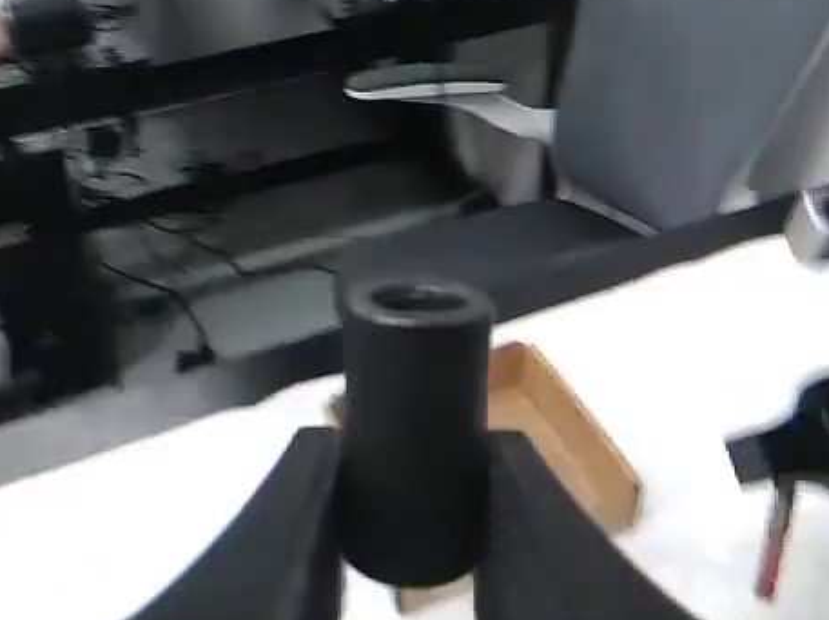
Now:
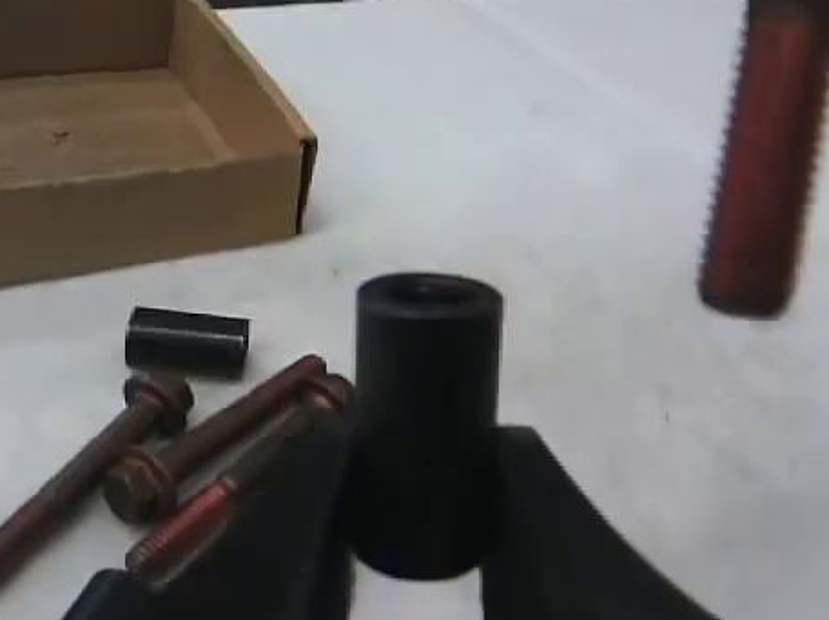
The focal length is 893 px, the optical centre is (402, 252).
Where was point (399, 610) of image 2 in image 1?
out of view
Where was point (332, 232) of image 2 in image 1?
[656, 521]
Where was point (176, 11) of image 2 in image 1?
[523, 353]
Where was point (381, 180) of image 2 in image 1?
[678, 474]
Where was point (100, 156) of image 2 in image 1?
hidden
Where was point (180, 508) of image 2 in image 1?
out of view
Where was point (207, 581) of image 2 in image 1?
on the gripper
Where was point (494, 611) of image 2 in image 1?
on the gripper
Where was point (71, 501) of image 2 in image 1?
out of view
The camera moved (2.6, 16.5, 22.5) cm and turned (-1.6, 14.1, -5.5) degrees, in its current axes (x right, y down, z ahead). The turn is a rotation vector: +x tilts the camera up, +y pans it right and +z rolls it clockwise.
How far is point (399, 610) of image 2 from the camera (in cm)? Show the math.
Same point in image 1: out of view, so can't triangulate
Depth by eye: about 21.3 cm
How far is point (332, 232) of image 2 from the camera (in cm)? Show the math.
Same point in image 1: (656, 521)
Lens distortion: small
Without the rotation = (656, 521) rotated by (1.6, -14.1, 5.5) degrees = (405, 497)
Shift in y = 497 - 232 = 265 px
Pixels from centre = 497 - 252 = 245 px
Depth = (focal length * move down - pixels from centre * move ahead) / shift = (893 * 16.5 - 245 * 22.5) / 265 = (14734.5 - 5512.5) / 265 = 9222 / 265 = 34.8 cm
